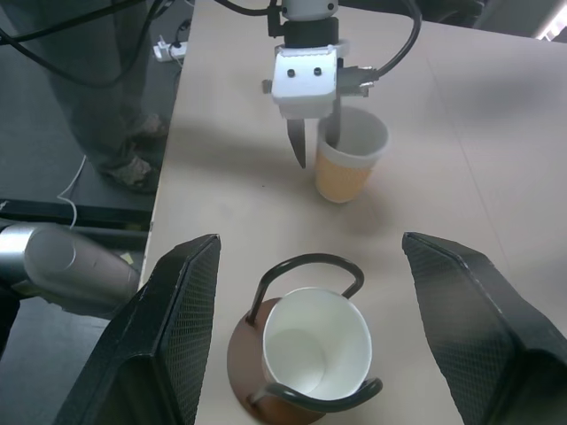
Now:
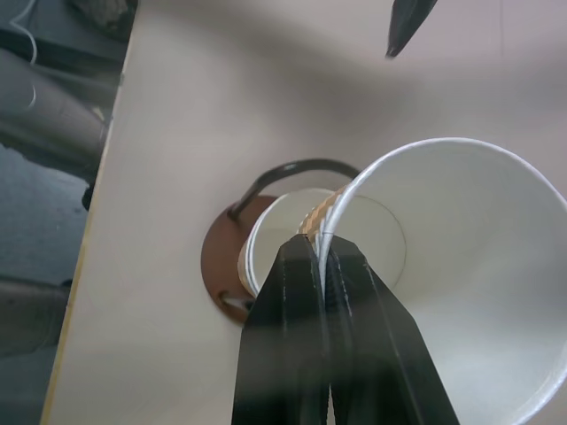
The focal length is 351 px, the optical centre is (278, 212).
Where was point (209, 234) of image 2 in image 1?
[231, 342]
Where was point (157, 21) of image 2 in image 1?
[174, 177]
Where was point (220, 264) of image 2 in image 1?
[243, 369]
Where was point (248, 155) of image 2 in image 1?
[257, 267]
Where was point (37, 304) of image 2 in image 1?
out of view
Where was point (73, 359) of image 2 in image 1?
out of view
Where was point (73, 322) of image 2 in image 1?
out of view
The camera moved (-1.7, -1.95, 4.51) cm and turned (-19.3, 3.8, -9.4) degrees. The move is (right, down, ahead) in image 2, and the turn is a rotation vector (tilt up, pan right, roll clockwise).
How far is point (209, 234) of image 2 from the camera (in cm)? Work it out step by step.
In image 1: (231, 342)
Lens distortion: small
Without the rotation = (231, 342) rotated by (19.3, -3.8, 9.4) degrees = (200, 209)
Parallax in y = 209 - 234 = -25 px
Pixels from centre = 209 - 212 = -3 px
Depth = (focal length * move down - pixels from centre * move ahead) / parallax = (351 * (-1.95) - (-3) * 4.51) / (-25) = (-684.45 - (-13.53)) / (-25) = -670.92 / (-25) = 26.8 cm
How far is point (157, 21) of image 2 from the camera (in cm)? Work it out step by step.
In image 1: (174, 177)
Lens distortion: small
Without the rotation = (174, 177) rotated by (19.3, -3.8, 9.4) degrees = (154, 25)
Parallax in y = 25 - 21 = 4 px, too small to triangulate
Estimated depth ≈ 29.7 cm
